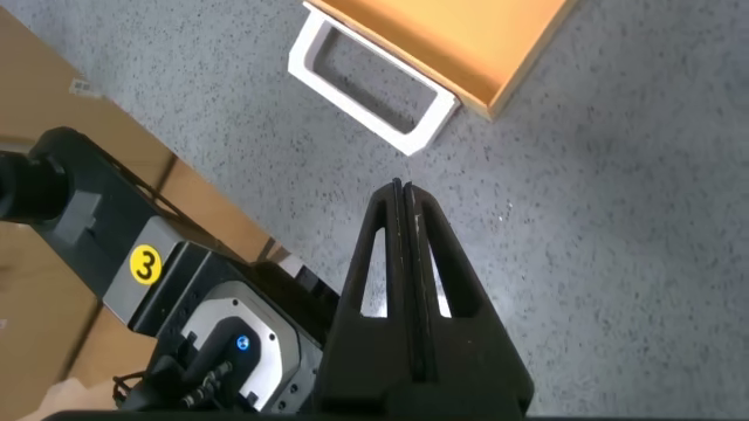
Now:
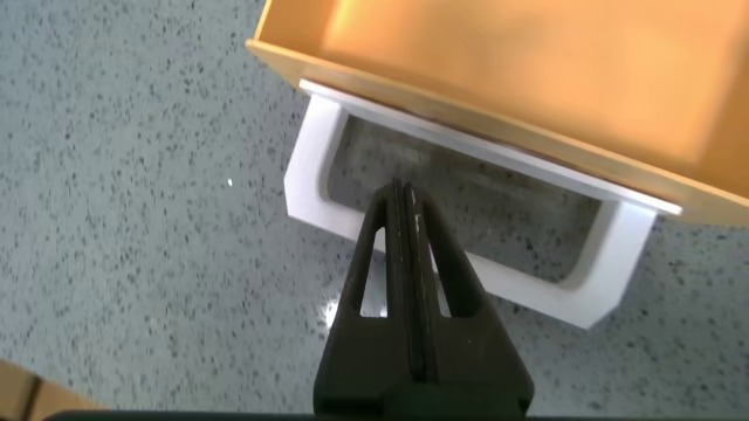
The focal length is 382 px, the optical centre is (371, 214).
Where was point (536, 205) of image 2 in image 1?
[422, 100]
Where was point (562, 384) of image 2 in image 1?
hidden
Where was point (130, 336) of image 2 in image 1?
[207, 130]
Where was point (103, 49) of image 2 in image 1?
out of view
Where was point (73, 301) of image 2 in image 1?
[185, 106]
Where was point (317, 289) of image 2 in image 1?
[301, 124]
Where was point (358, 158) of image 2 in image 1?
[338, 55]
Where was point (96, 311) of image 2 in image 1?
[194, 114]
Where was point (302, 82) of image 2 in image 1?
[305, 3]
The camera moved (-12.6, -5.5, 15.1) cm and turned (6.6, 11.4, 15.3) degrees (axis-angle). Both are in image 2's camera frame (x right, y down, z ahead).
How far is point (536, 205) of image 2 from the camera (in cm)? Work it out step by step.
Match in image 1: (422, 100)
Lens distortion: small
Without the rotation = (422, 100) rotated by (-6.6, -11.4, -15.3) degrees = (321, 147)
Shift in x = 321 - 536 = -215 px
Pixels from centre = 321 - 371 = -50 px
Depth = (focal length * move right - pixels from centre * move ahead) / shift = (382 * (-12.6) - (-50) * 15.1) / (-215) = (-4813.2 - (-755)) / (-215) = -4058.2 / (-215) = 18.9 cm
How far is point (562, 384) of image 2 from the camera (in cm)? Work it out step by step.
Match in image 1: hidden, so can't triangulate
Depth ≈ 18.5 cm
